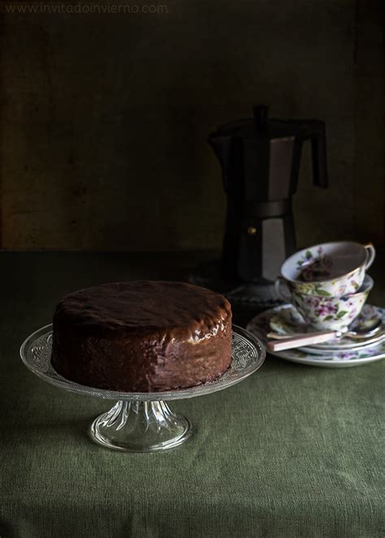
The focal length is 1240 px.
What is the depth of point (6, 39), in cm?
194.6
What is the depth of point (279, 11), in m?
1.934
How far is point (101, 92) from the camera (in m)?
1.980
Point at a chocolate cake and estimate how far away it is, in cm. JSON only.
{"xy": [141, 336], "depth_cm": 121.2}
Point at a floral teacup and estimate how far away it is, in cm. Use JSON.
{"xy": [328, 306], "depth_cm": 148.2}
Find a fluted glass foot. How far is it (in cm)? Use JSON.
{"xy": [140, 427], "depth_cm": 129.6}
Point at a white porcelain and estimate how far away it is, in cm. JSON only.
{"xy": [329, 269], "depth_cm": 160.1}
